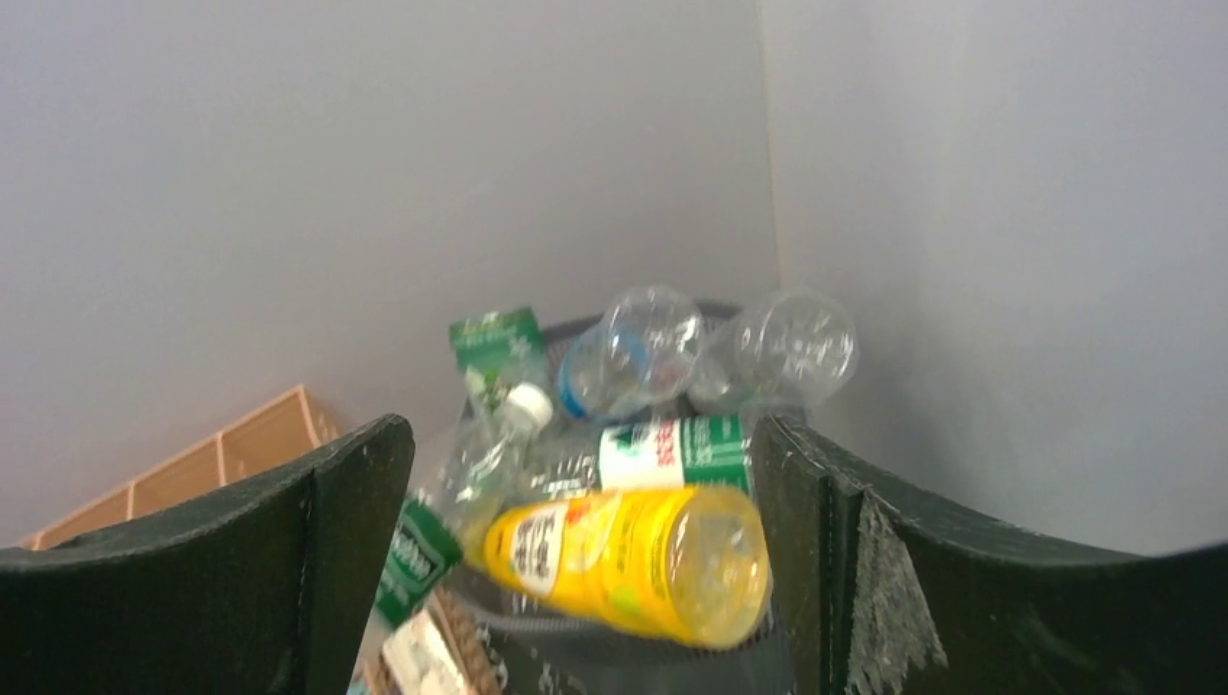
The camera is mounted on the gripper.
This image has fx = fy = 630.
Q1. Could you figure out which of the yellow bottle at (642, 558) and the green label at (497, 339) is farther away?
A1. Farther: the green label

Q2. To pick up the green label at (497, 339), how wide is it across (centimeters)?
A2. 6.2 centimeters

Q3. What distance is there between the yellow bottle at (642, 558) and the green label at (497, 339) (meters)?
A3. Around 0.223 meters.

